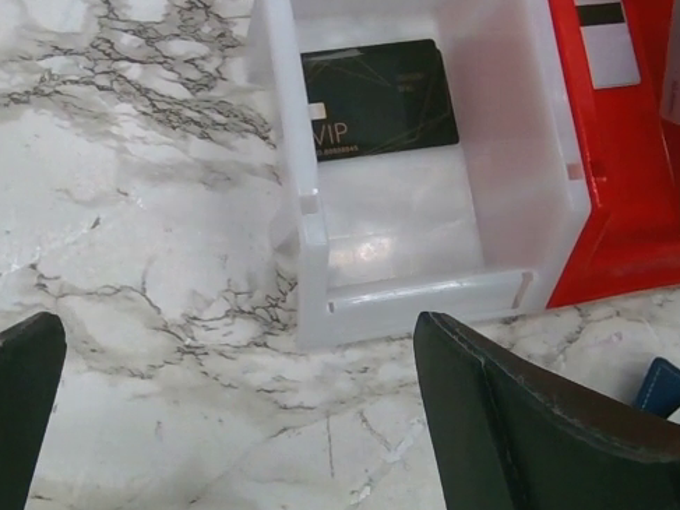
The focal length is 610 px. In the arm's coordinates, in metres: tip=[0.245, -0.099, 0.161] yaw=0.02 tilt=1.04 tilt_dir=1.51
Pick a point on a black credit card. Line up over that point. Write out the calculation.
Black credit card: pixel (379, 99)
Where the gripper would land: (213, 339)
Offset right in the picture ≈ 0.085 m
Offset up in the picture ≈ 0.124 m
Picture right, in the arm's axes = (cos(yaw), sin(yaw)) = (cos(0.02), sin(0.02)) = (1.000, 0.020)
Picture up, in the arm's axes = (-sin(yaw), cos(yaw)) = (-0.020, 1.000)
Move = offset right × picture right + offset up × picture up = 0.085 × (1.000, 0.020) + 0.124 × (-0.020, 1.000) = (0.083, 0.126) m
Target = tip + move = (0.245, -0.099) + (0.083, 0.126) = (0.328, 0.027) m
Distance to move = √(0.083² + 0.126²) = 0.151 m
Already lined up (within 0.02 m)? 0.151 ≥ 0.02, so no
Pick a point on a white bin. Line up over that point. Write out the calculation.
White bin: pixel (309, 207)
Where the gripper would land: (213, 339)
Offset right in the picture ≈ 0.031 m
Offset up in the picture ≈ 0.047 m
Picture right, in the arm's axes = (cos(yaw), sin(yaw)) = (cos(0.02), sin(0.02)) = (1.000, 0.020)
Picture up, in the arm's axes = (-sin(yaw), cos(yaw)) = (-0.020, 1.000)
Move = offset right × picture right + offset up × picture up = 0.031 × (1.000, 0.020) + 0.047 × (-0.020, 1.000) = (0.030, 0.048) m
Target = tip + move = (0.245, -0.099) + (0.030, 0.048) = (0.275, -0.051) m
Distance to move = √(0.030² + 0.048²) = 0.057 m
Already lined up (within 0.02 m)? 0.057 ≥ 0.02, so no
